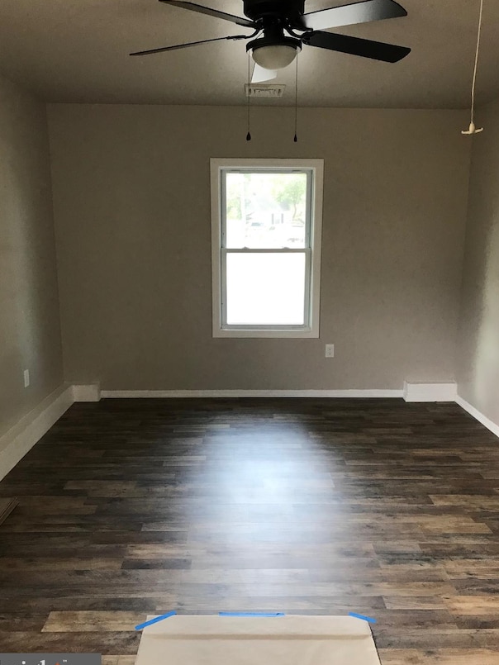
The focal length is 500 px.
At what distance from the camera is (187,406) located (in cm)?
426

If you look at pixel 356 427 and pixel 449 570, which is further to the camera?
pixel 356 427

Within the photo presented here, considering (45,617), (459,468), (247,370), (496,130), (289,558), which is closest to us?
(45,617)

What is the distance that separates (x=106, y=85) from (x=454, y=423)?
11.8 ft

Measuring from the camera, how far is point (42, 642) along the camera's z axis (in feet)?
5.88

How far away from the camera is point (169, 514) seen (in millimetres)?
2621

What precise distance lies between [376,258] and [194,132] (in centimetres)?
185

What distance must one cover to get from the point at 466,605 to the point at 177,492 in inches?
61.3

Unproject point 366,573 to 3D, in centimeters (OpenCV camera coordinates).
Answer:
(51, 106, 216)

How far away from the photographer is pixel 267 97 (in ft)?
12.3

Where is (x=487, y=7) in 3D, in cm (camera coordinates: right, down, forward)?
(105, -144, 221)

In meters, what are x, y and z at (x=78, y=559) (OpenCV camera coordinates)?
(-0.78, 1.04, 2.26)

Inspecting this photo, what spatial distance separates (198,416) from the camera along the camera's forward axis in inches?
158

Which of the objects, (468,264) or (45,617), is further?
(468,264)

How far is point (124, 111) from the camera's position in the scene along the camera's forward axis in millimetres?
4048

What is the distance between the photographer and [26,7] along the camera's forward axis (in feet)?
7.32

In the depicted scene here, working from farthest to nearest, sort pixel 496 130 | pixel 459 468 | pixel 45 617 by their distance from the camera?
pixel 496 130, pixel 459 468, pixel 45 617

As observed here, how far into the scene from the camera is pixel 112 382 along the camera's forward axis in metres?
4.44

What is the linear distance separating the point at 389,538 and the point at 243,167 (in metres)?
3.04

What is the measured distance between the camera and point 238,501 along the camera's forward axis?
2740mm

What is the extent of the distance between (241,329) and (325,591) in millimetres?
2636

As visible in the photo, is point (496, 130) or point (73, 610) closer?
point (73, 610)

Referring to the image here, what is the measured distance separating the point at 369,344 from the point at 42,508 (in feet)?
9.56
